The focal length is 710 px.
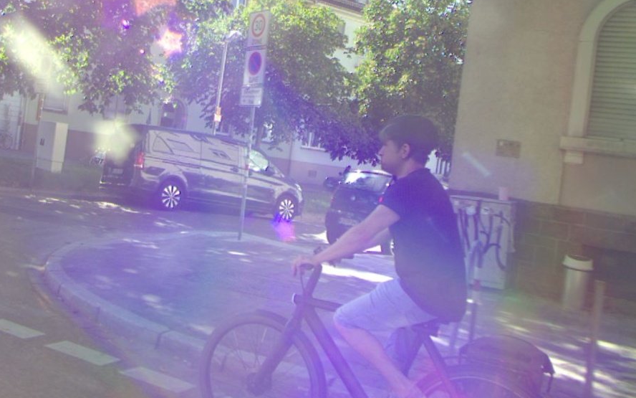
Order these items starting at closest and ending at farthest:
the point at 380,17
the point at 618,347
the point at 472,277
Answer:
1. the point at 472,277
2. the point at 618,347
3. the point at 380,17

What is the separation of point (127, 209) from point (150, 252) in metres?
5.90

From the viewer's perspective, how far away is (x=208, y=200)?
16442 millimetres

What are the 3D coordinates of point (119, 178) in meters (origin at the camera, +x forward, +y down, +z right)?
(15.63, -0.43, -4.55)

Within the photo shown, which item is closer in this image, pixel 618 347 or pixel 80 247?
pixel 618 347

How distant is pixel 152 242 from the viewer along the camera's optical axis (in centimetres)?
1070

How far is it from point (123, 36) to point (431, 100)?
1448 cm

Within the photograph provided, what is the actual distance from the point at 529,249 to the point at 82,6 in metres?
13.2

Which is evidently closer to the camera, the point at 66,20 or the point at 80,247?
the point at 80,247

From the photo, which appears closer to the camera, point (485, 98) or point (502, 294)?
point (502, 294)

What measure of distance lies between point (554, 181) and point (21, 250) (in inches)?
263

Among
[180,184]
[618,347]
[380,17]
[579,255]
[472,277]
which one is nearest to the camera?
[472,277]

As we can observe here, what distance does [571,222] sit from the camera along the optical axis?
30.4 ft

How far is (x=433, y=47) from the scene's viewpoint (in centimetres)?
2853

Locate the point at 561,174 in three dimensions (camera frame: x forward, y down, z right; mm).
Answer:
(9356, -316, 2917)

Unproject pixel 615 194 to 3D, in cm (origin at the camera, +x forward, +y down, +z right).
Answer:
(917, -8, 346)

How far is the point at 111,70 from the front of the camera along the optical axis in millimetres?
19424

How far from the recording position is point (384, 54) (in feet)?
97.5

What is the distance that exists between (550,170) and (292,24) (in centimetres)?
1407

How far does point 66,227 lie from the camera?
10784 millimetres

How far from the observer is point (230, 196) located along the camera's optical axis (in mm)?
16802

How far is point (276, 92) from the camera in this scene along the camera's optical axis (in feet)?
88.5

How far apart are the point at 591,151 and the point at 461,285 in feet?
21.1
